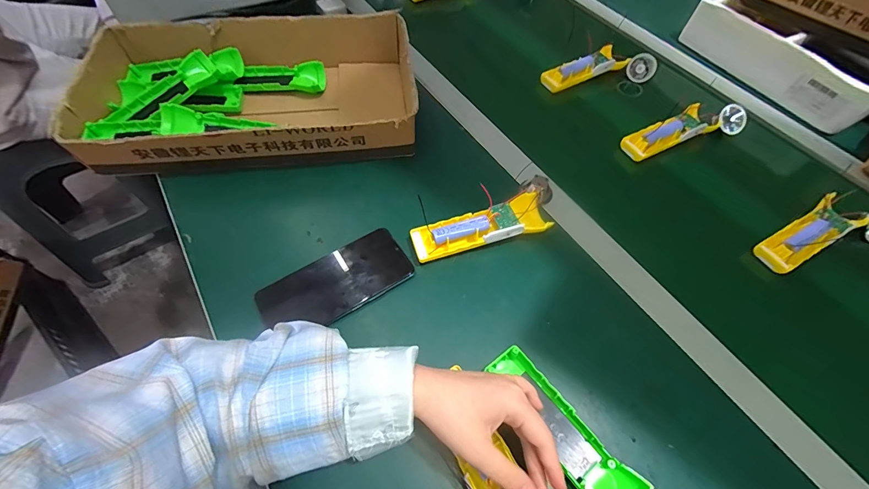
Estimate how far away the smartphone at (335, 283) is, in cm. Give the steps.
Edge pixels: (264, 322), (403, 251)
Physical span across the line of sight ≈ 17.0 cm
Span in the image = √((403 − 264)² + (322 − 251)²) = 156 px
Focal length ≈ 370 px
Depth = focal length × physical span / span in the image = 370 × 17.0 / 156 = 40.3 cm
